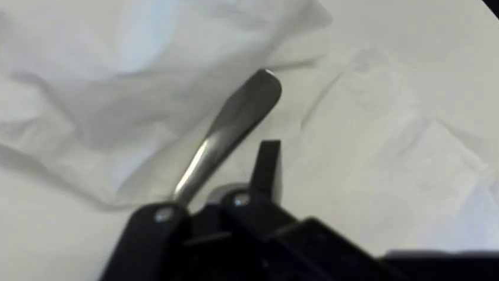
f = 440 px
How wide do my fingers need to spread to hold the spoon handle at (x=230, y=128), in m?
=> 0.015 m
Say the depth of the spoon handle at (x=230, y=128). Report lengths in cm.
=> 18.7 cm
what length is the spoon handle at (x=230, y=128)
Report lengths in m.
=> 0.064 m
